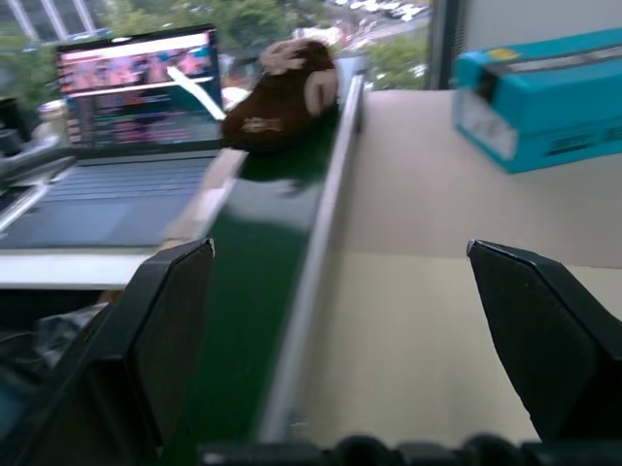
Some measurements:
- Determine whether the point at (316, 202) is positioned at a distance of less than 40 cm from the camera. Answer yes or no.
- Yes.
- Where along the depth axis is the point at (120, 72), counting from the camera in cm? Tell me briefly.
- That's 66.7 cm.
- Let me check the distance from the point at (526, 280) to the point at (120, 72). [cm] Tell me briefly.
- Close to 76.0 cm.
- How far is the point at (252, 430) from me, looking through this camera in cm? Tell me briefly.
- The camera is 15.8 cm from the point at (252, 430).
- Judging by depth only, is the point at (157, 403) nearer to the viewer than the point at (267, 406)? Answer yes or no.
- Yes.
- Distance of the point at (160, 426) from the lens in cm? Tell me briefly.
- Depth: 6.7 cm.
- Check: the point at (526, 280) nearer than 20 cm to camera? Answer yes or no.
- Yes.
